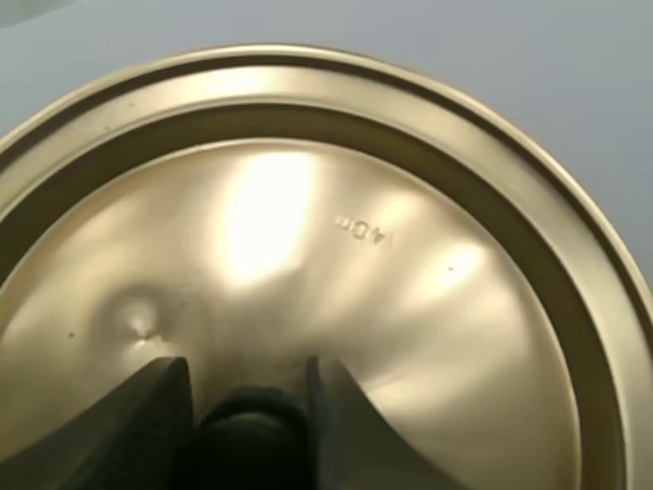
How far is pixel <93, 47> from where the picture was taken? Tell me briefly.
Depth: 19.5 inches.
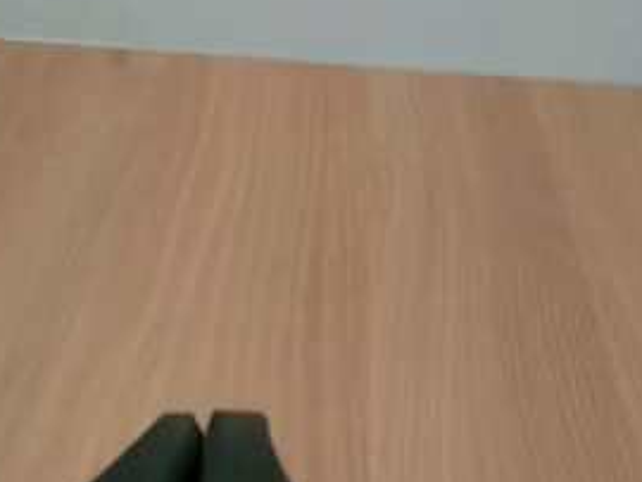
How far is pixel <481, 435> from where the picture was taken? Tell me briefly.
Depth: 11.4 inches.
